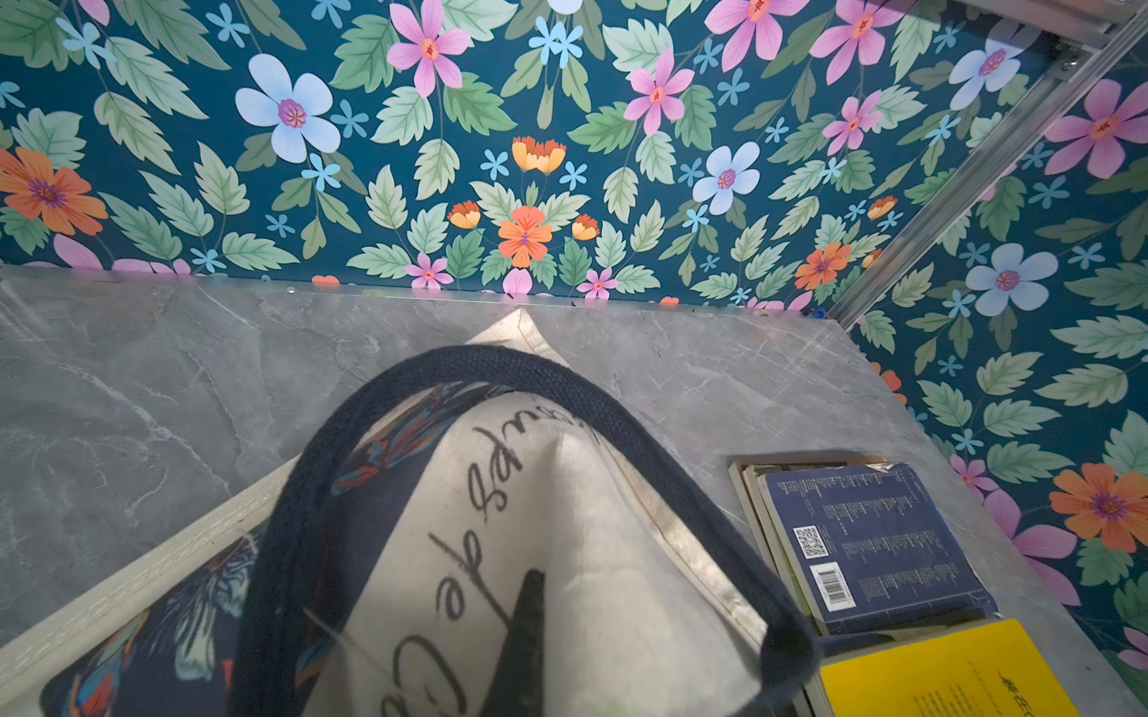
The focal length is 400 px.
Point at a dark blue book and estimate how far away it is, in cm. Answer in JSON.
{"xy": [875, 556], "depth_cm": 37.2}
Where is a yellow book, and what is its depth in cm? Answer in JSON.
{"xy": [978, 670], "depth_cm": 31.2}
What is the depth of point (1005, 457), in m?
0.530
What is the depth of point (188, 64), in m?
0.359
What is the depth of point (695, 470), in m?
0.449
